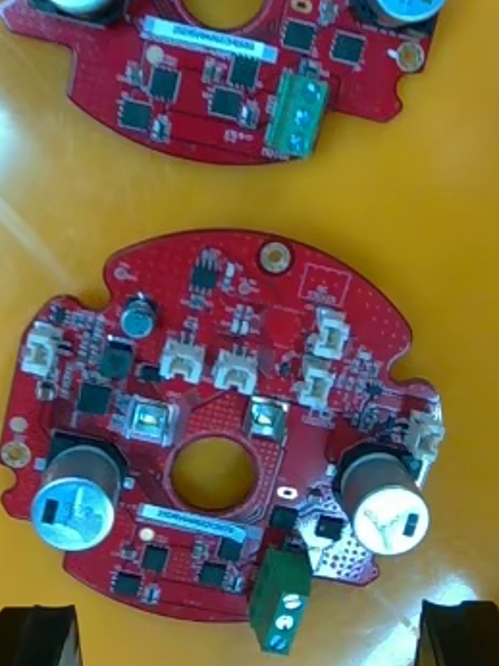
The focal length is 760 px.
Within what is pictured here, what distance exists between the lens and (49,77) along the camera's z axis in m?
0.157

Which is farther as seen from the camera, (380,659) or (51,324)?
(380,659)

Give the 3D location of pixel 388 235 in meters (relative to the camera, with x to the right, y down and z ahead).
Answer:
(0.031, -0.022, 0.170)

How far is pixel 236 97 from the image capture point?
0.157 metres

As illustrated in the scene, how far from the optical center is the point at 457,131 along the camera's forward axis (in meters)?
0.167

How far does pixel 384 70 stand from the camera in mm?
158

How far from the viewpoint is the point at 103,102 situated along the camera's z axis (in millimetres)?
157

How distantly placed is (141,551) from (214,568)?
0.017 meters

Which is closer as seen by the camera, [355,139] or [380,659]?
[355,139]

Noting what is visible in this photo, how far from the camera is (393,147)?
167 millimetres

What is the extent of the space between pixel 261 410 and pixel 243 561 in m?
0.037

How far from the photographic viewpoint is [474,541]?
7.32 inches

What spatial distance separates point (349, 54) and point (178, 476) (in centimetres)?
9.9

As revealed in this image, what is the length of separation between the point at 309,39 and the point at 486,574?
13.3cm

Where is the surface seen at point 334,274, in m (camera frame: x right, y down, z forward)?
(0.017, -0.012, 0.155)

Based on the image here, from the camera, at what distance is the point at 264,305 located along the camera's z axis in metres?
0.156

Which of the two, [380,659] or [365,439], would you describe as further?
[380,659]

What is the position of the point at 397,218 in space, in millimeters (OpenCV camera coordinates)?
(34, -26, 170)

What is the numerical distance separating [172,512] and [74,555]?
0.080ft

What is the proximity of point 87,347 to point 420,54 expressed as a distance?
0.308 feet

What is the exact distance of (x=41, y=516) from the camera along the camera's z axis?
0.491 feet
